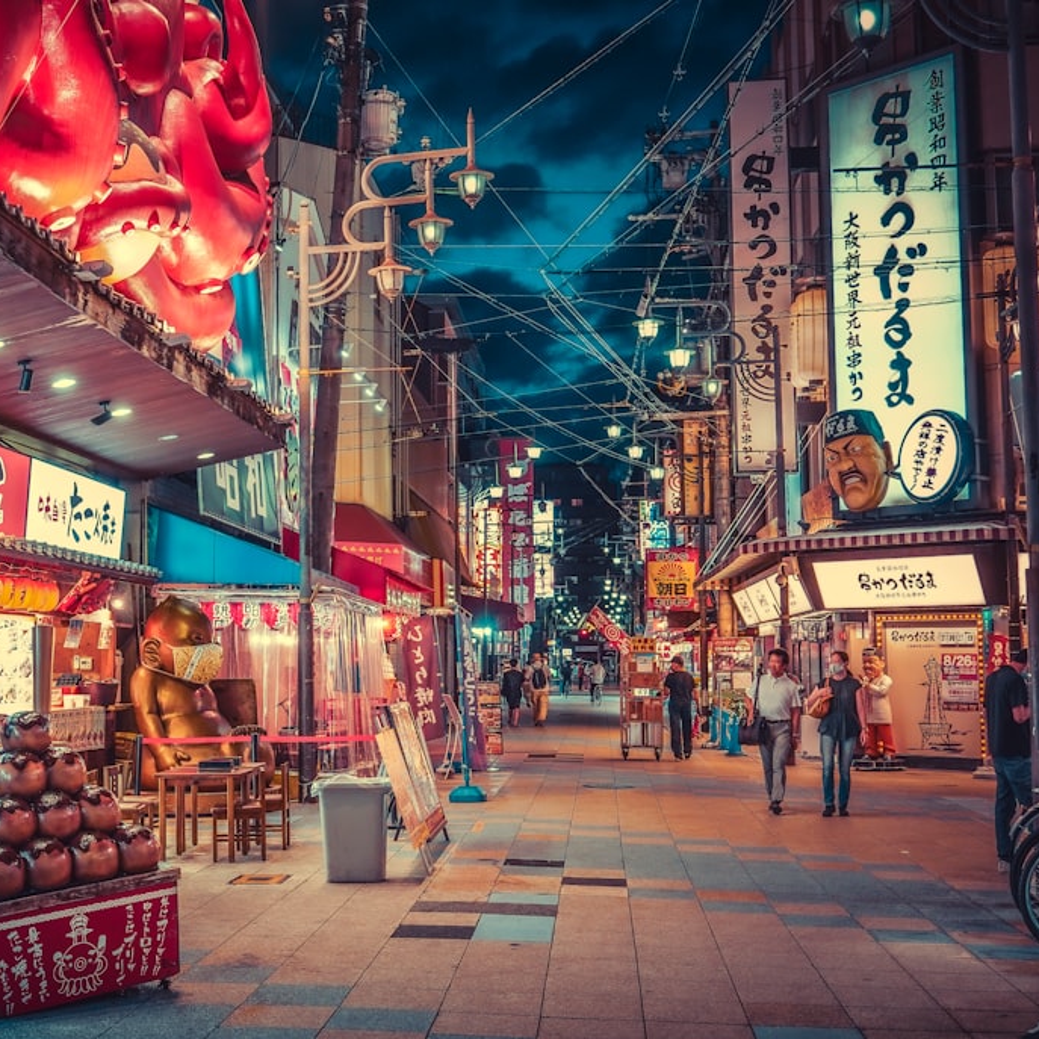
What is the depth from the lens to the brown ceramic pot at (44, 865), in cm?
809.4
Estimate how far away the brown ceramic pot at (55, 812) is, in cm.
843.0
